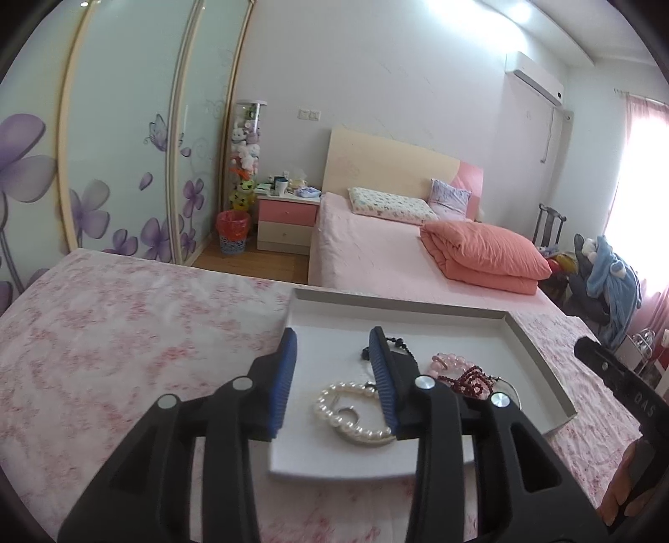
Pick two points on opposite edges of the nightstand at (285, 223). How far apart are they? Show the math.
Actual span ≈ 45.1 cm
Opposite edges: (283, 252), (289, 194)
Span in the image = √((289 - 283)² + (252 - 194)²) = 58 px
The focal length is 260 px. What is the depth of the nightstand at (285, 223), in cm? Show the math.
Depth = focal length × actual span / span in the image = 260 × 45.1 / 58 = 202.2 cm
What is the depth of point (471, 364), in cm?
25.2
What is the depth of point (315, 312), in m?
0.298
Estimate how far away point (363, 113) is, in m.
1.813
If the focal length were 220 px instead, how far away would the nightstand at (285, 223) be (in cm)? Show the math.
Depth = focal length × actual span / span in the image = 220 × 45.1 / 58 = 171.1 cm
